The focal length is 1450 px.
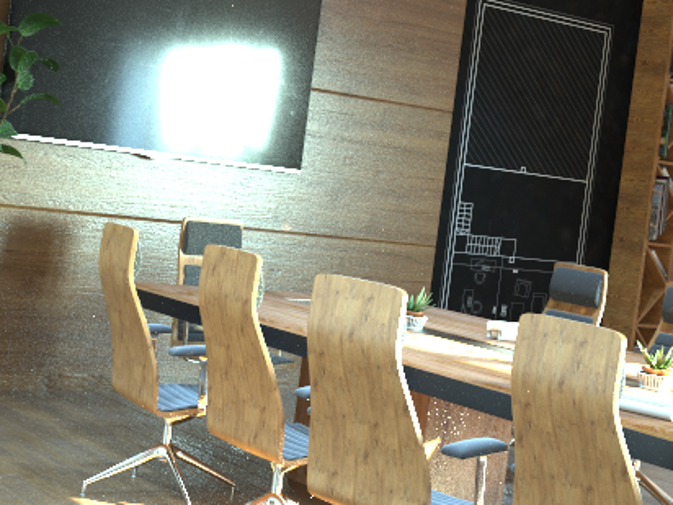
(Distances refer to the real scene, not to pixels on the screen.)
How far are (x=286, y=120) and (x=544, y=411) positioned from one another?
18.0 feet

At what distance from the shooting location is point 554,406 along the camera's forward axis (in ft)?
12.6

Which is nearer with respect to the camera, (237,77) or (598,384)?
(598,384)

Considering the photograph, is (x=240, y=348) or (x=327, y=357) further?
(x=240, y=348)

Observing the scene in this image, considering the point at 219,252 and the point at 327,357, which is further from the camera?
the point at 219,252

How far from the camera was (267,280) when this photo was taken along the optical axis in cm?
928

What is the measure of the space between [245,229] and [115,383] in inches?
117

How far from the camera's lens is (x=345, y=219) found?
9.57m

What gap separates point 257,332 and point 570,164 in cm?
610

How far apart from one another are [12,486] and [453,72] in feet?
16.3

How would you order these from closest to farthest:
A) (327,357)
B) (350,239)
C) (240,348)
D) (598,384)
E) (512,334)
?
(598,384) < (327,357) < (240,348) < (512,334) < (350,239)

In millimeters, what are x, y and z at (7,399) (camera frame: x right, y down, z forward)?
(-1794, 802, 8036)

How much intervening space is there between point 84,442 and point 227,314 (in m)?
2.14

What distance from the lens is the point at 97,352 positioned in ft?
28.4

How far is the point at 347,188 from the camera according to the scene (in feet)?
31.3

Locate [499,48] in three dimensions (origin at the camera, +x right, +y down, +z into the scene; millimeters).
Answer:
(1164, -1461, 10277)

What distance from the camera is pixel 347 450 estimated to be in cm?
458

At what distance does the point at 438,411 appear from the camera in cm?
605

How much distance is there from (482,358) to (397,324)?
1.40 metres

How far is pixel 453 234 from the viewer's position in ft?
33.6

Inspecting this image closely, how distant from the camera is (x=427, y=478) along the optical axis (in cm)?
433

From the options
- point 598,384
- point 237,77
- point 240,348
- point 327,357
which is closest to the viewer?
point 598,384

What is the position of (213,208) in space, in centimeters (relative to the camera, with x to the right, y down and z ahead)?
(-76, -27, 899)
